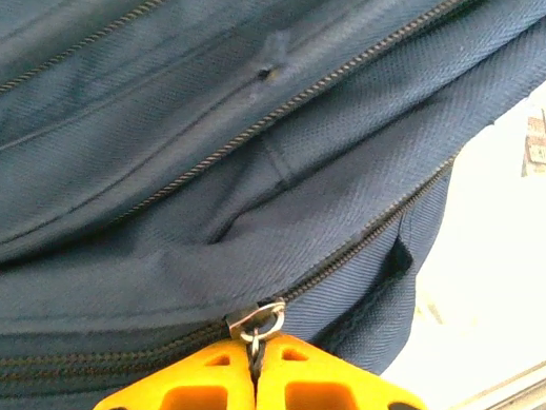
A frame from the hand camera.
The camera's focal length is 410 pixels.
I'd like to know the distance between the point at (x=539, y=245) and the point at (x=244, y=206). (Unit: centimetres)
Somewhere around 41.5 cm.
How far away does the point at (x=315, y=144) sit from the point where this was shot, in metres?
The point at (x=315, y=144) sits about 0.097 m away.
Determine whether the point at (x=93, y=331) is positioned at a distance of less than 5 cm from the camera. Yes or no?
no
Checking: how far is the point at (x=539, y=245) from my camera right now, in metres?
0.413 m or so.
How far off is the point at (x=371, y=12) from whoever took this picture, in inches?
About 3.6 in from the camera.
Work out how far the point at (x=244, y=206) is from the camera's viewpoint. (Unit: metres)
I'd say 0.098 m.
